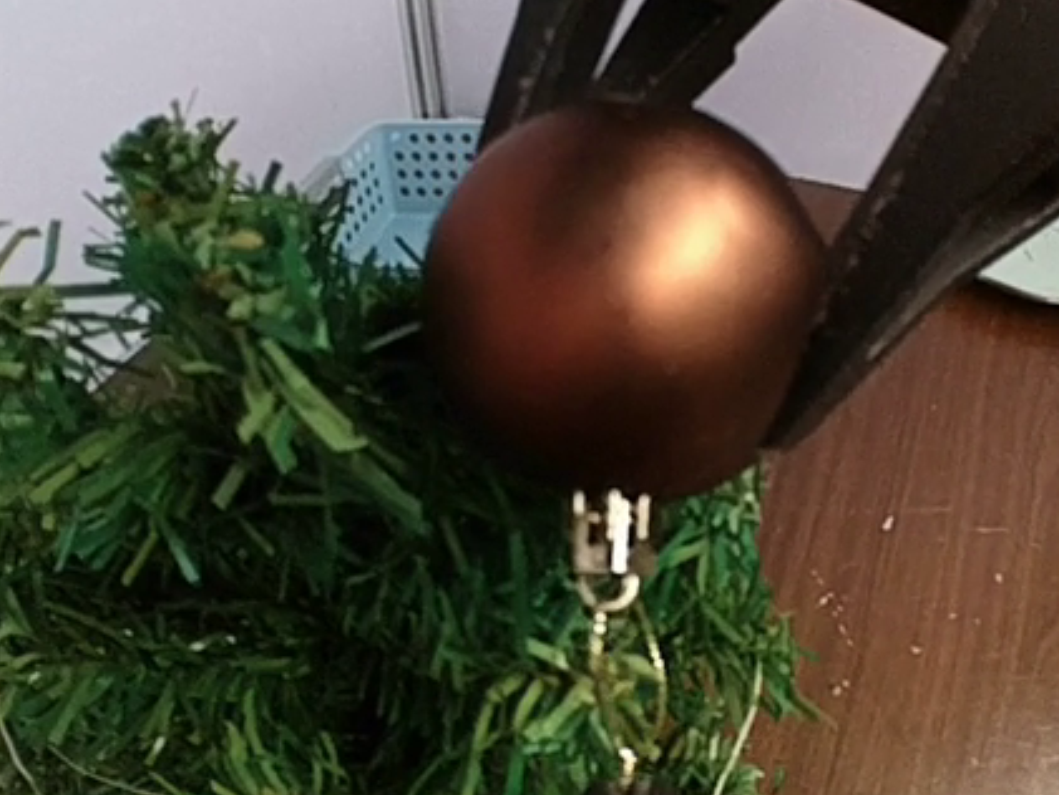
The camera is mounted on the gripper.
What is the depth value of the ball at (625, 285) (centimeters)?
8.0 centimeters
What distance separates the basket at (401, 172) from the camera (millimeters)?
654 millimeters
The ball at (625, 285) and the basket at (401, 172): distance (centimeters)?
62.2 centimeters
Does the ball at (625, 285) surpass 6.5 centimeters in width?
Nope
